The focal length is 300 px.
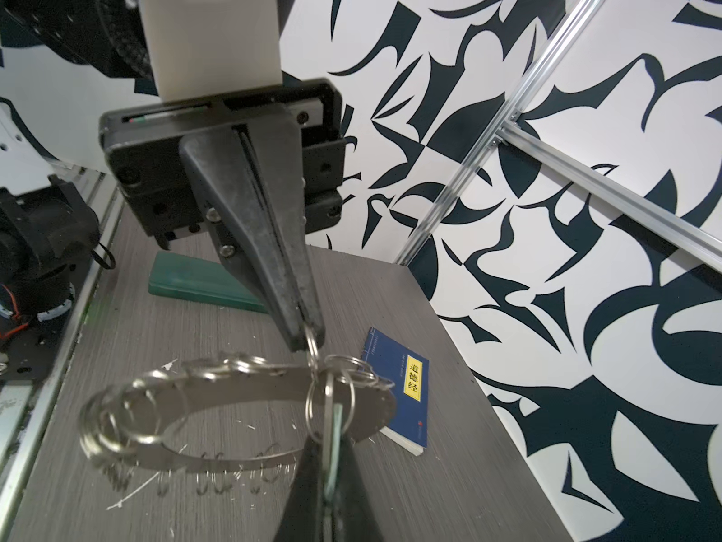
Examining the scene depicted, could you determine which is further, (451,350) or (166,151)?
(451,350)

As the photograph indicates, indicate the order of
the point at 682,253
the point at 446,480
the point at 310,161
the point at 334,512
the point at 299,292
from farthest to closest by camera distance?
the point at 682,253 → the point at 446,480 → the point at 310,161 → the point at 299,292 → the point at 334,512

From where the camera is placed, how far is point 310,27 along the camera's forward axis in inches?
20.57

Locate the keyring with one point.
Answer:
(251, 382)

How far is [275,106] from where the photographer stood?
4.73 inches

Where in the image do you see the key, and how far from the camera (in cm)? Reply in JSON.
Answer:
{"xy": [338, 436], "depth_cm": 8.3}

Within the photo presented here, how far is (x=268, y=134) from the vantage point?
0.112 metres

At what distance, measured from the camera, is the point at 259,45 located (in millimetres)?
114

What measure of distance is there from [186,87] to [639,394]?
69.4cm

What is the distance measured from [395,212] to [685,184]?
52.0 centimetres

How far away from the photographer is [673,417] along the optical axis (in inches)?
19.47

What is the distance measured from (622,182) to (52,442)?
0.863 meters

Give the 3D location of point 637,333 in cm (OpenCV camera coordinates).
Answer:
(43.8, 9.4, 54.0)

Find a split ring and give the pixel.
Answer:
(311, 349)

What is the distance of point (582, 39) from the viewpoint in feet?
2.208

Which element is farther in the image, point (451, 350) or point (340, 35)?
point (451, 350)

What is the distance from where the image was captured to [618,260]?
0.572m

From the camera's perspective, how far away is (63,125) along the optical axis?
1.542 feet

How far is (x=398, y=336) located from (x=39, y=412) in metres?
0.556

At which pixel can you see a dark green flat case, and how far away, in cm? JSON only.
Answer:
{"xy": [199, 281], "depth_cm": 44.8}

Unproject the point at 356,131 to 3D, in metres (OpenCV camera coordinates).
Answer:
(-0.016, -0.287, 0.673)
